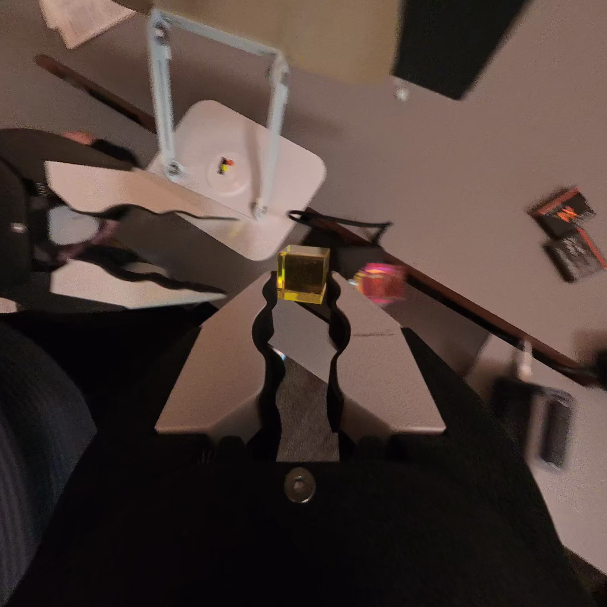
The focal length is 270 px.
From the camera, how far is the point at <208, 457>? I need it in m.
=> 0.064 m.
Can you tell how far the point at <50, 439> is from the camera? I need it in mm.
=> 165 mm.
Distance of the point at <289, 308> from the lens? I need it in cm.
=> 34.4 cm.
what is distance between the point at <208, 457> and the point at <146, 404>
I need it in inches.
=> 0.8 in.
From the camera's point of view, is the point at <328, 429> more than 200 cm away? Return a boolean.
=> False
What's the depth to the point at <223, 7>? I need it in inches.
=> 7.9 in.
